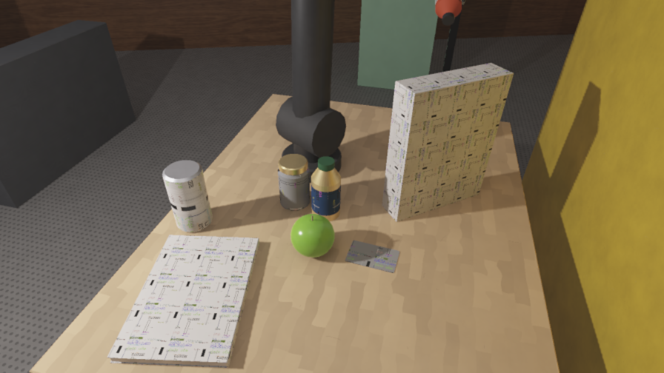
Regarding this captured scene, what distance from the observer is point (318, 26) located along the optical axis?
0.724m

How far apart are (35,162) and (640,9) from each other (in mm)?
2148

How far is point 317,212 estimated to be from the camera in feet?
2.559

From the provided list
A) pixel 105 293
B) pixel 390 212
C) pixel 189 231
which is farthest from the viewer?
pixel 390 212

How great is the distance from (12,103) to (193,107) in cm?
99.2

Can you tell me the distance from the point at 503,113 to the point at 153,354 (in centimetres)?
246.3

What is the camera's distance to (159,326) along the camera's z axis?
1.924 ft

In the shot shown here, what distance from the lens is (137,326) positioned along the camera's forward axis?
23.07 inches

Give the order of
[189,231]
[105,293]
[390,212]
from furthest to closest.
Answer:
[390,212]
[189,231]
[105,293]

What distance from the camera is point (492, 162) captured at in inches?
37.82

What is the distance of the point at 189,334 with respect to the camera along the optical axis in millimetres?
577

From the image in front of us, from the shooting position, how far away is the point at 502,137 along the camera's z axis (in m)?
1.055

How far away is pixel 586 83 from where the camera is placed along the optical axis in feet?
2.778

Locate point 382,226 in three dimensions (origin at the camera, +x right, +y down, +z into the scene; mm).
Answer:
(96, 75, 781)

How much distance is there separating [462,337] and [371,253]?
20.2 centimetres

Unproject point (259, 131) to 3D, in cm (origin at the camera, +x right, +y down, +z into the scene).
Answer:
(-18.7, -14.3, 106.5)

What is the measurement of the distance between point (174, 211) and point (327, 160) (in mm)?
289

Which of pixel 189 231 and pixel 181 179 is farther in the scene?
pixel 189 231

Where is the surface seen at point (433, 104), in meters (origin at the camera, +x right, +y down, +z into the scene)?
(0.162, -0.132, 0.660)

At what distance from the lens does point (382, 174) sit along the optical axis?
0.917 m

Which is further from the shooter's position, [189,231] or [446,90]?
[189,231]

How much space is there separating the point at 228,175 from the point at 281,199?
17.2 centimetres

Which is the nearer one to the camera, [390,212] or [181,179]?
[181,179]
